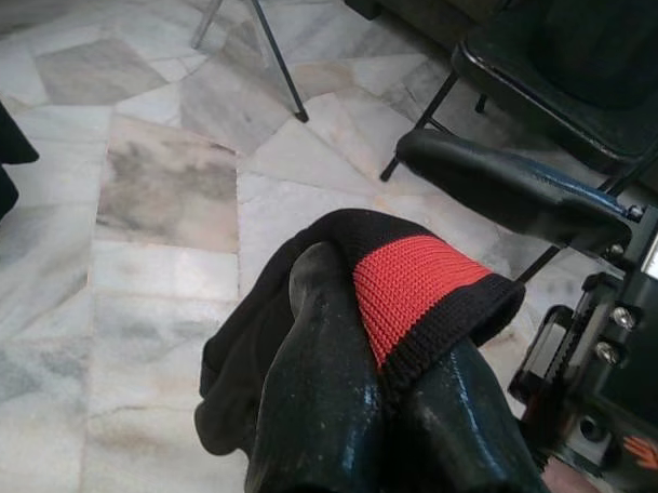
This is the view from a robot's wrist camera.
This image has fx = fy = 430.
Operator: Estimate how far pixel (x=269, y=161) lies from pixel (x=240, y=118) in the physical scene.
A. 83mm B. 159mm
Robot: B. 159mm
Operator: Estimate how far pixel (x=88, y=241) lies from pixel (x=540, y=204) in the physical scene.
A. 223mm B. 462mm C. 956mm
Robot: C. 956mm
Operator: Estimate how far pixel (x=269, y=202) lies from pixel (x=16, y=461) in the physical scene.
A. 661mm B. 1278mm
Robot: A. 661mm
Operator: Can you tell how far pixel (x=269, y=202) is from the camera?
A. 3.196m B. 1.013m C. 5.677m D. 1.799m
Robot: B. 1.013m
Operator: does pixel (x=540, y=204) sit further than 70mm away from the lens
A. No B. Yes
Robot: B. Yes
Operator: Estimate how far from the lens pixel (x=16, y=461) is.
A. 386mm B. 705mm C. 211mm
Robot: B. 705mm
